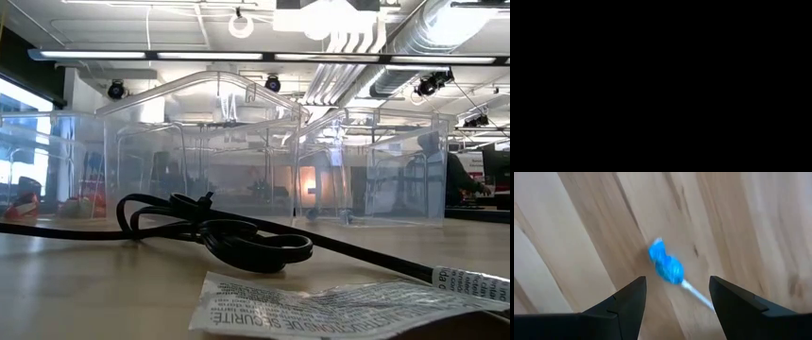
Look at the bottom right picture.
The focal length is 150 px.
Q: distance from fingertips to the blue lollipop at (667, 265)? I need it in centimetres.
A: 1.8 centimetres in a straight line.
